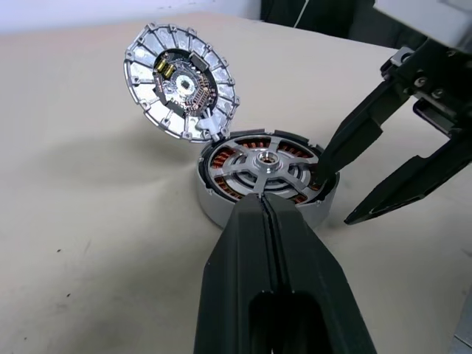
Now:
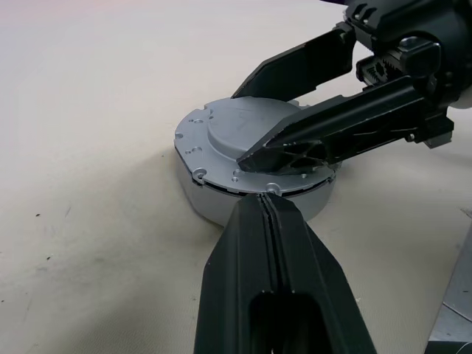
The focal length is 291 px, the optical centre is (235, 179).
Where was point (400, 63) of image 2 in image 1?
moved
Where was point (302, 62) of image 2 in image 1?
moved
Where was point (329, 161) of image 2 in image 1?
moved
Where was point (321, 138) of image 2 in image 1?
moved
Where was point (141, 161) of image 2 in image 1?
[145, 201]
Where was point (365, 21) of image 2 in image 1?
moved
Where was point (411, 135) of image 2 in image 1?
moved
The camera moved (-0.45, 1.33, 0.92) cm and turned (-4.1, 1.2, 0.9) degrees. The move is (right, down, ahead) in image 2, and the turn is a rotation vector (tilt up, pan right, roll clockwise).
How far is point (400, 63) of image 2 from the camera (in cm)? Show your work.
Match in image 1: it moved, so can't triangulate
Depth by eye ~ 10.6 cm
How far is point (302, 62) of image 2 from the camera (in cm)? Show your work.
Match in image 1: it moved, so can't triangulate
Depth by eye ~ 15.3 cm
